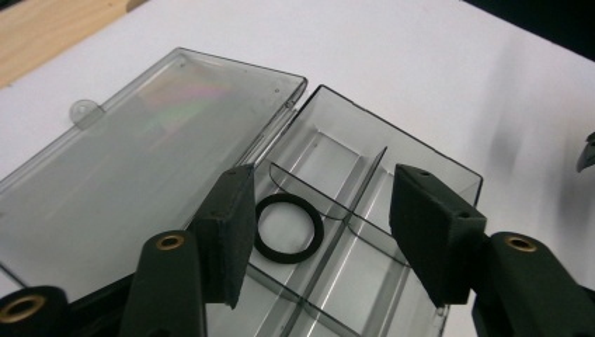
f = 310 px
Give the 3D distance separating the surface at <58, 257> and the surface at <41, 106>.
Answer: Somewhere around 11.3 centimeters.
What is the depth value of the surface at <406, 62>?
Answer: The depth is 30.6 centimeters.
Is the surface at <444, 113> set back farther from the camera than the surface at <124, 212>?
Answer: Yes
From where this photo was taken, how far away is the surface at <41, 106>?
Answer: Roughly 21.2 centimeters from the viewpoint.
